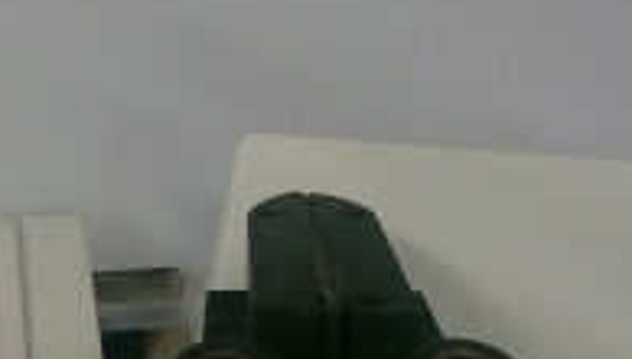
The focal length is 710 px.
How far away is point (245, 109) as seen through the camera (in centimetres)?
16.3

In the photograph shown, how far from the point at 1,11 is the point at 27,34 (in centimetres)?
1.2

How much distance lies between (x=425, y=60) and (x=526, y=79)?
0.023 metres

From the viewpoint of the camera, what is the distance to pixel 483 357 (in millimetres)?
73

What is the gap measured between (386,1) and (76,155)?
0.273ft

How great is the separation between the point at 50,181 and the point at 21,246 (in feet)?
0.156

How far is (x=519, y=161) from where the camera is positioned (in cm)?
12.8

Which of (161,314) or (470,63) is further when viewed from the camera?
(470,63)

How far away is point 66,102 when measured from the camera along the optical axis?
164 millimetres

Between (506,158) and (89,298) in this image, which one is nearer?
(89,298)

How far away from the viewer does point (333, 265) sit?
0.084m

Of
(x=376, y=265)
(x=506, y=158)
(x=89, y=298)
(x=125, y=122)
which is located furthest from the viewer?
(x=125, y=122)

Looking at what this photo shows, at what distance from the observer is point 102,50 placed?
0.172 metres

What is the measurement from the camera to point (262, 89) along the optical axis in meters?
0.166

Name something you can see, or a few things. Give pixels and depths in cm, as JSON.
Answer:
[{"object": "plug", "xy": [43, 311], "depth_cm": 10.4}, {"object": "strip", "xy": [532, 262], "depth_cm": 11.9}]

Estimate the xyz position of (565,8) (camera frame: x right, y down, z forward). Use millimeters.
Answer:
(59, -40, 177)

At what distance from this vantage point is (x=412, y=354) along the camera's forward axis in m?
0.073

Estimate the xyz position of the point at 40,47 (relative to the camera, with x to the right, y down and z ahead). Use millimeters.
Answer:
(-69, -33, 172)
